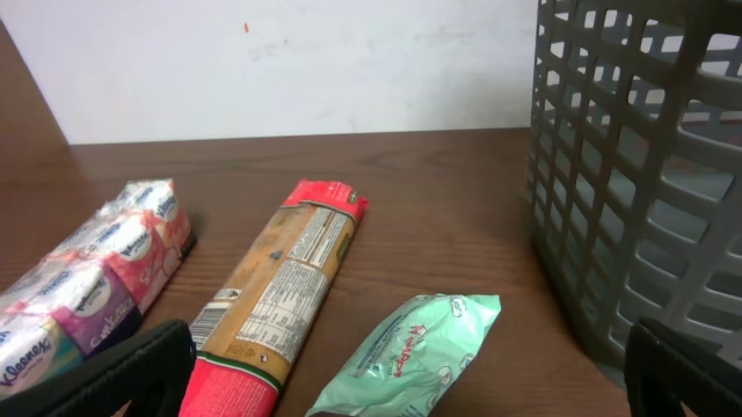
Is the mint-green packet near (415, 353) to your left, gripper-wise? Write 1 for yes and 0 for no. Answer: 0
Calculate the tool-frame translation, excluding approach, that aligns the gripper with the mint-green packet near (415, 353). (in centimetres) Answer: right by 2.6 cm, then down by 10.4 cm
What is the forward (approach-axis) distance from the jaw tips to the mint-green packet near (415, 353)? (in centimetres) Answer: 9.2 cm
